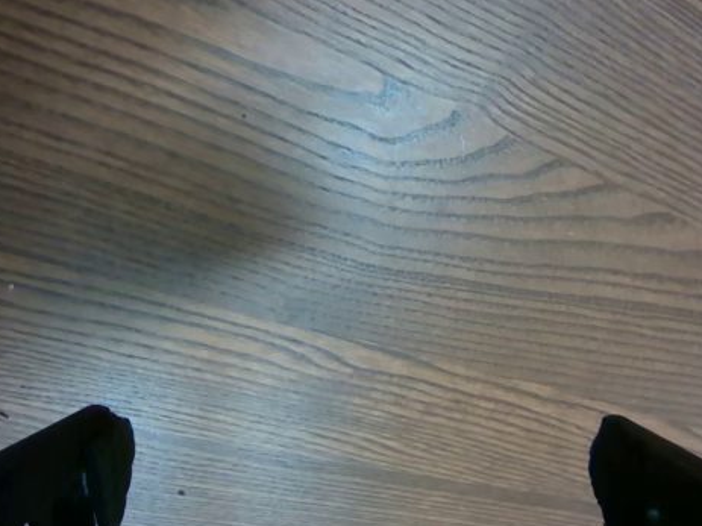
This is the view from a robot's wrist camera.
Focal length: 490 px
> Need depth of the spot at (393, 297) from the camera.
Its depth is about 246mm.
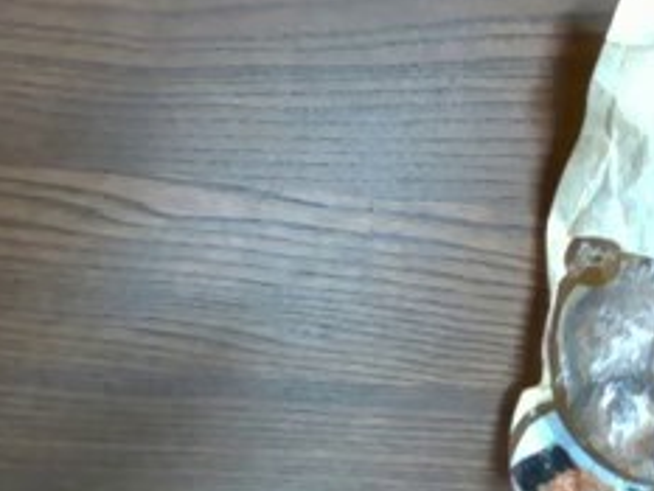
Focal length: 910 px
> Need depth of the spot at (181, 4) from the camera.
Its depth is about 344mm.
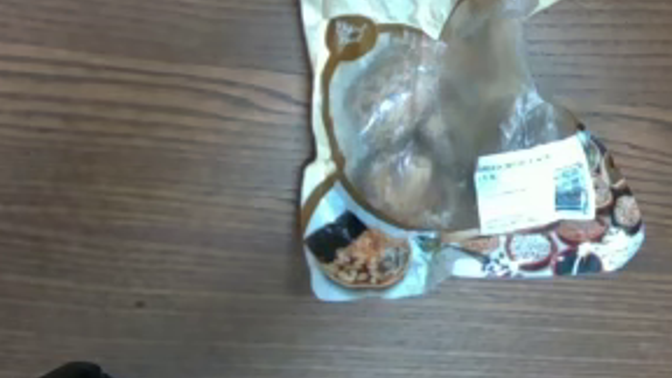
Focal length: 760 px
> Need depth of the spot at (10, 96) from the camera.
Its depth is about 338mm.
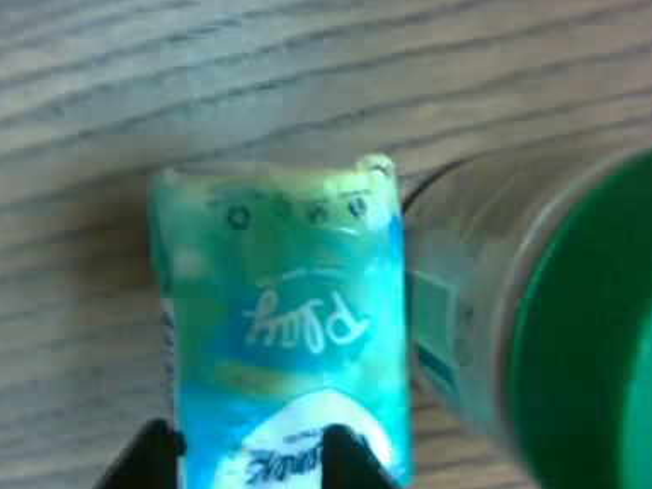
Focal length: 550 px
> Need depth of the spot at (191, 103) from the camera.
Its depth is about 129mm.
